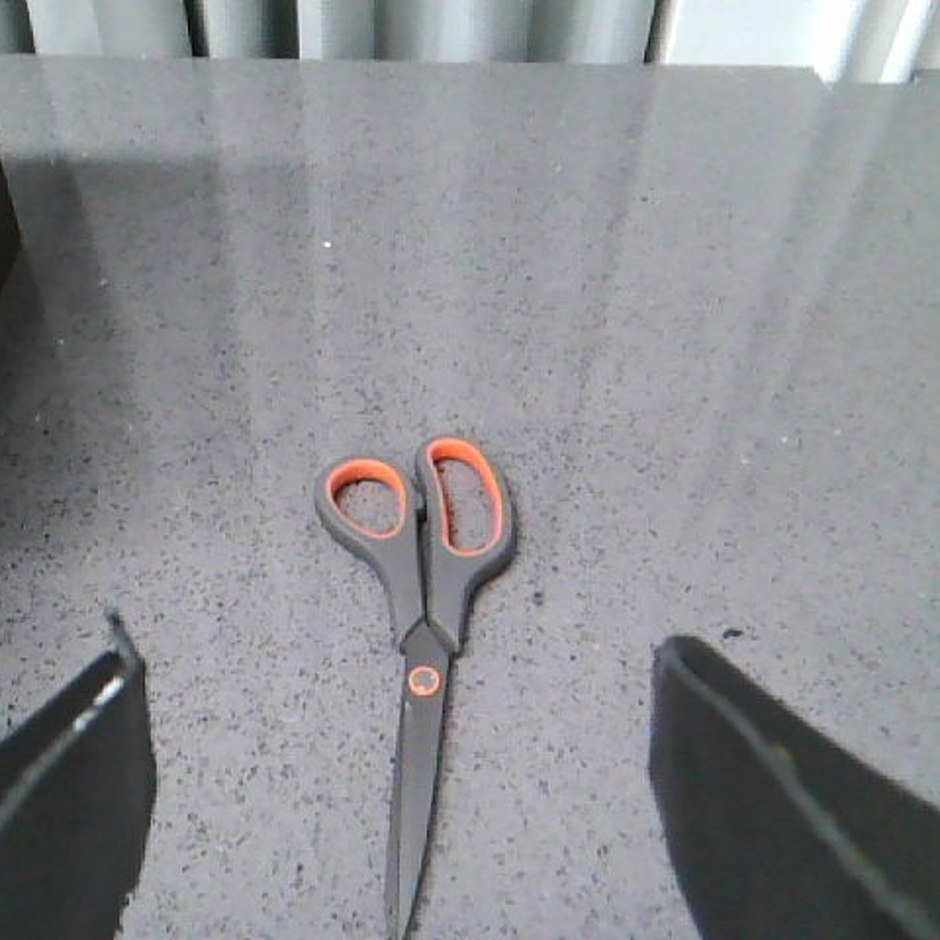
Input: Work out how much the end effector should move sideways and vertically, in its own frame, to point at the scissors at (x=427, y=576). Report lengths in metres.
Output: Move the gripper 0.012 metres right and 0.096 metres down.
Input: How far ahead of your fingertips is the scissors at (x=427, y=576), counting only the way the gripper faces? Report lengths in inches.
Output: 8.4 inches along the approach axis.
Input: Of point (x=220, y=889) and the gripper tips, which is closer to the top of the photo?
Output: The gripper tips are closer to the top edge than point (x=220, y=889).
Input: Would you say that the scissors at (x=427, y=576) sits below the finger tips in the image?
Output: No.
